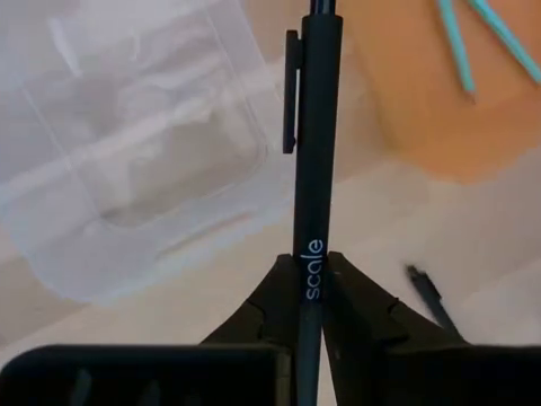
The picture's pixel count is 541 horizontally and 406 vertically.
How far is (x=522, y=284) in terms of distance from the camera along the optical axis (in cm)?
32.6

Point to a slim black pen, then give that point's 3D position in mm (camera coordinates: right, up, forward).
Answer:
(307, 169), at (9, 9, 95)

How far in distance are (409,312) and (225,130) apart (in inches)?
7.86

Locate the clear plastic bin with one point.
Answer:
(115, 147)

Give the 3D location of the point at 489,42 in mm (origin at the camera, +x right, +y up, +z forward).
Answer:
(167, 122, 278)

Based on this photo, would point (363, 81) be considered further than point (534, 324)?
No

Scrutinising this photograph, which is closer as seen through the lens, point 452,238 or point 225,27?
point 225,27

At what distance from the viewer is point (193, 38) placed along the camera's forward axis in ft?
0.761

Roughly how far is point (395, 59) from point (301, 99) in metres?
0.205

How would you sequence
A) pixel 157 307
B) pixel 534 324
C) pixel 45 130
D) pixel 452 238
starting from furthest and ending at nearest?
pixel 534 324 → pixel 452 238 → pixel 157 307 → pixel 45 130

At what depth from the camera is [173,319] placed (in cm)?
26.0

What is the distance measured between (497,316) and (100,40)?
15.01 inches

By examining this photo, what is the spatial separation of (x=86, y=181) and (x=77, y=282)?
69 mm

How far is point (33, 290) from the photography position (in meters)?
0.236

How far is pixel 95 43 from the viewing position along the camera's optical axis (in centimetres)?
21.9

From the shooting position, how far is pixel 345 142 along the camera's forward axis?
266 mm

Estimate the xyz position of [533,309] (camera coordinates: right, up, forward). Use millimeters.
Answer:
(241, -98, 333)

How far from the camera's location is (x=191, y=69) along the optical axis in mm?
235

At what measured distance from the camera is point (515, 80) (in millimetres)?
288
